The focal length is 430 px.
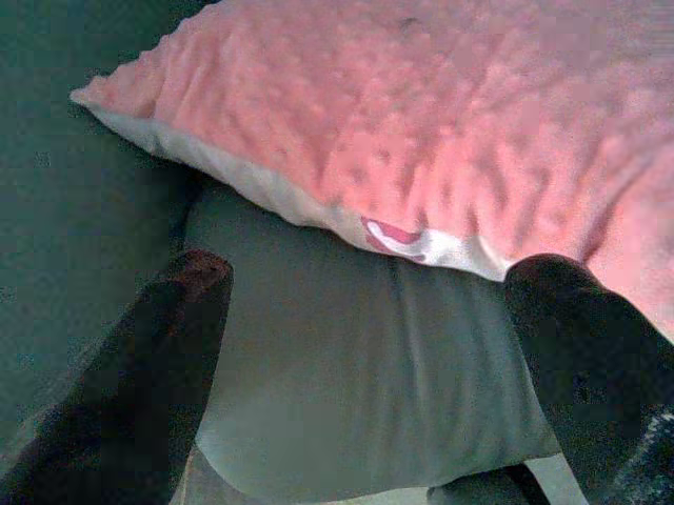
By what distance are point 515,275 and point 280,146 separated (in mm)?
165

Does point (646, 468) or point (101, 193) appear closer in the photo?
point (646, 468)

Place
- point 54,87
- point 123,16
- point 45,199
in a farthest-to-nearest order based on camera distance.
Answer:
point 123,16, point 54,87, point 45,199

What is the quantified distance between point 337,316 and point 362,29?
0.178 m

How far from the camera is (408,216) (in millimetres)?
212

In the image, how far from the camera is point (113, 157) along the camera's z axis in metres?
0.286

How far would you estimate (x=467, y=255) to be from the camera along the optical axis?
8.25 inches

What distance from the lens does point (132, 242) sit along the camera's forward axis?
0.885 feet

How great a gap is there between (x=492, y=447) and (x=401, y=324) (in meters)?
0.092

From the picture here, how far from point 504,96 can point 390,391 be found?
171 millimetres

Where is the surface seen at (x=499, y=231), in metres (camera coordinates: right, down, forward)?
(0.072, -0.010, 0.196)

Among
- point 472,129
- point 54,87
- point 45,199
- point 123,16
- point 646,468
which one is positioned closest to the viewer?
point 646,468

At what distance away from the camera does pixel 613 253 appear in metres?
0.188

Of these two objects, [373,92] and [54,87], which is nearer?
[373,92]

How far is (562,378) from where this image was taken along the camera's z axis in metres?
0.076

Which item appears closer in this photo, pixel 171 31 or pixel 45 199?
pixel 45 199

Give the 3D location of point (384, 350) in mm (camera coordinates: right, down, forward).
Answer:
(25, 58, 252)

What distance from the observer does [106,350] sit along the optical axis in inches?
2.47

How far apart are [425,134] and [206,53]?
156 mm

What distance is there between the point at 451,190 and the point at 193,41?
0.652 feet

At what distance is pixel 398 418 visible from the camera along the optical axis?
25.0 centimetres

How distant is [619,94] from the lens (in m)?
0.197

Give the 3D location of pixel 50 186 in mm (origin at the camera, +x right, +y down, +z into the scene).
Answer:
(-174, -40, 250)
